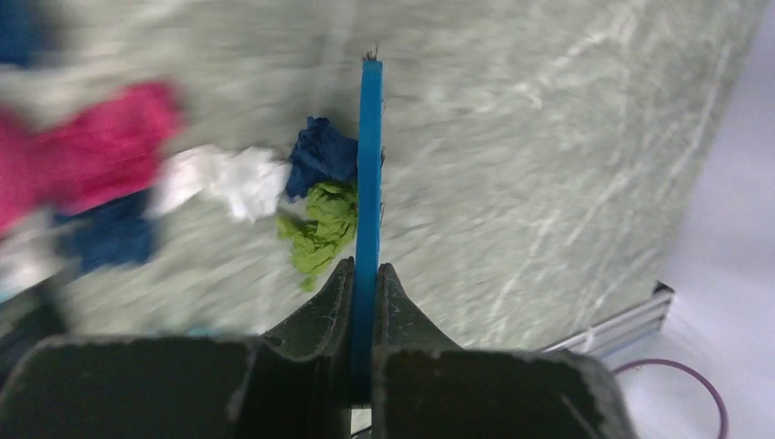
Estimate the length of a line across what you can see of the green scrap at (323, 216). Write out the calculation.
True span ≈ 6.0 cm
Endpoints: (291, 258), (349, 184)
Span in pixels = √((349 − 291)² + (258 − 184)²) = 94 px
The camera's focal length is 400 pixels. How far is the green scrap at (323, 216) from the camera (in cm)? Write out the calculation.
Distance = focal length × true span / span in pixels = 400 × 6.0 / 94 = 25.5 cm
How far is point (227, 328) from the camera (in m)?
0.25
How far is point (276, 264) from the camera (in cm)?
24.7
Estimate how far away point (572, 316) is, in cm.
44.4
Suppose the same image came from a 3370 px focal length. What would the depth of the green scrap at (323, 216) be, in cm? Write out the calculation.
Distance = focal length × true span / span in pixels = 3370 × 6.0 / 94 = 215.1 cm
